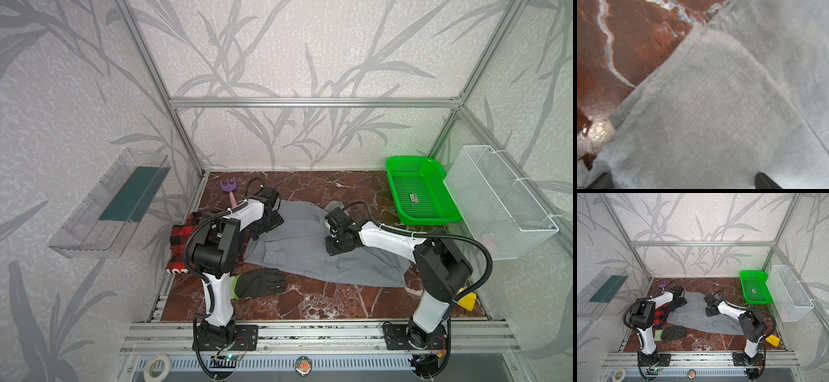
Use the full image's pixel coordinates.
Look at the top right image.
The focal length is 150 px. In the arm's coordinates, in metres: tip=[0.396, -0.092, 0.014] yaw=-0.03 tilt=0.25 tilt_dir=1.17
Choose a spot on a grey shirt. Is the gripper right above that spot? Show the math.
Grey shirt: pixel (723, 104)
Where the gripper would land: (681, 180)
Offset right in the picture ~ 0.027 m
Offset up in the picture ~ 0.048 m
Picture right, in the arm's axes = (cos(yaw), sin(yaw)) = (cos(-0.03), sin(-0.03)) = (1.000, -0.030)
Picture up, in the arm's axes = (-sin(yaw), cos(yaw)) = (0.030, 1.000)
Move = offset right * picture right + offset up * picture up = 0.027 * (1.000, -0.030) + 0.048 * (0.030, 1.000) = (0.028, 0.047) m
Goal = tip + move = (0.396, -0.092) + (0.028, 0.047) = (0.424, -0.045) m
Length of the move = sqrt(0.028**2 + 0.047**2) = 0.055 m
Lined up (within 0.02 m)? 0.055 >= 0.02, so no
